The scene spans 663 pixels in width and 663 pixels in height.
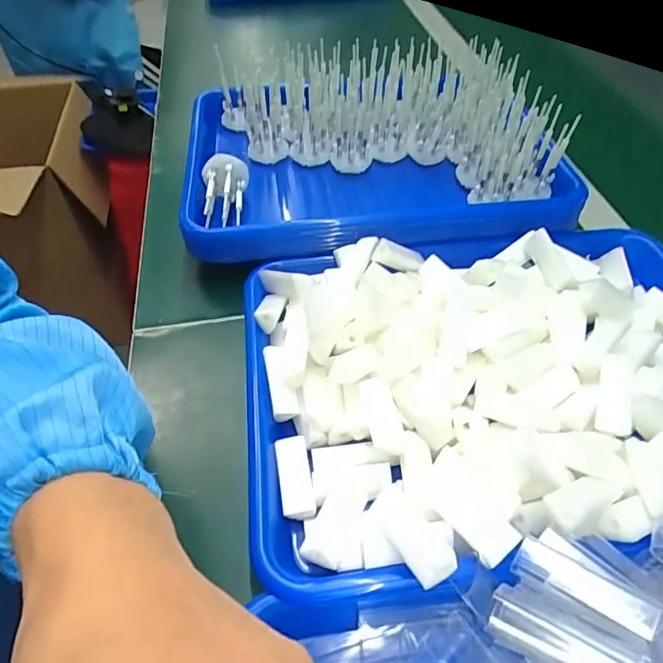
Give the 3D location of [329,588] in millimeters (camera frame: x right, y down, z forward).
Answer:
(-1, 123, 244)

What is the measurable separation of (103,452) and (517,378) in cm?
23.8

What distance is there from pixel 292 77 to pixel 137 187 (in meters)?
0.62

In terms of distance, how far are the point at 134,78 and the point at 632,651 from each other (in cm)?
138.3

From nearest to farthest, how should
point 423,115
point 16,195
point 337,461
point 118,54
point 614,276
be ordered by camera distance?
1. point 337,461
2. point 614,276
3. point 423,115
4. point 16,195
5. point 118,54

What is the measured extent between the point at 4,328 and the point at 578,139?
424 millimetres

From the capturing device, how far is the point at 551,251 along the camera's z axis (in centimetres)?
37.5

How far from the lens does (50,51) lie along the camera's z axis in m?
1.18

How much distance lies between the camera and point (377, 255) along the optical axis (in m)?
0.37

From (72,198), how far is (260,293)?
2.532ft

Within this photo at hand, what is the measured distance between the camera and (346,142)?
47.0 cm

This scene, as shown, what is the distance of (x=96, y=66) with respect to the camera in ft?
3.99

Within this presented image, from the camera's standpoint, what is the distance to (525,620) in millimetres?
218

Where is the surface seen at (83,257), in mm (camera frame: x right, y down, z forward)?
(-530, -159, 1093)

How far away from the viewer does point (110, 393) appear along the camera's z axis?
22.7cm

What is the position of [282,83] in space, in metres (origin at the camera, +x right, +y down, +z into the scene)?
(-0.049, -0.250, 0.515)

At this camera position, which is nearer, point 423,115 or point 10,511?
point 10,511

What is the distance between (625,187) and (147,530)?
1.549 ft

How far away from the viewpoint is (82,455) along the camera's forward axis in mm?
195

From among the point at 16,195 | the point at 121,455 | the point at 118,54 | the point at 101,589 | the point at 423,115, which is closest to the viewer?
the point at 101,589

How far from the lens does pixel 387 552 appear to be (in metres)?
0.25

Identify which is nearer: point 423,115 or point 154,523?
point 154,523

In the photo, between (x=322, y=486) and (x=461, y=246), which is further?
(x=461, y=246)
